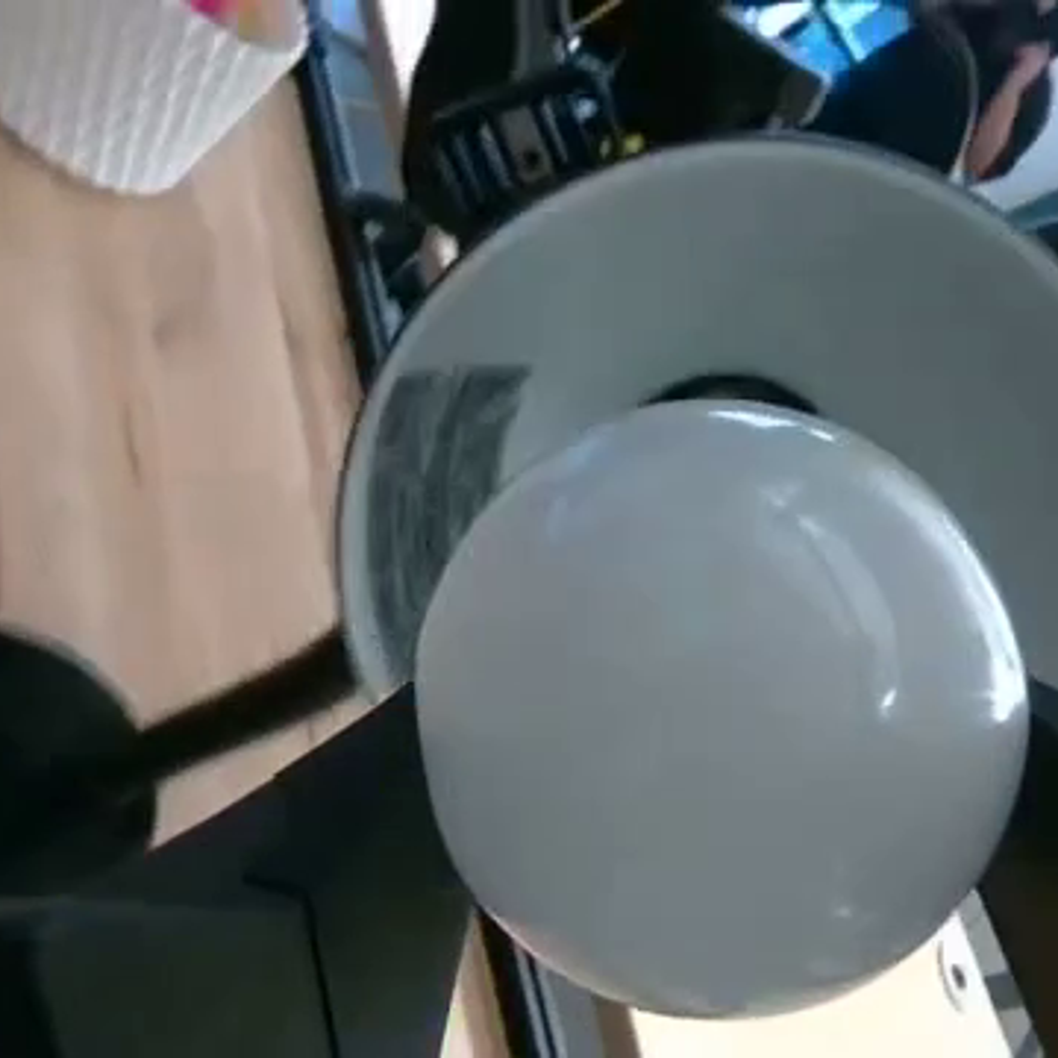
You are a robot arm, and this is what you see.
### If I'm looking through this camera, how far away is the white lightbulb (meters)? Tell me briefly.
Estimated at 0.075 meters.

### need width of the white lightbulb
I need it in meters. Tell me briefly.
Roughly 0.051 meters.

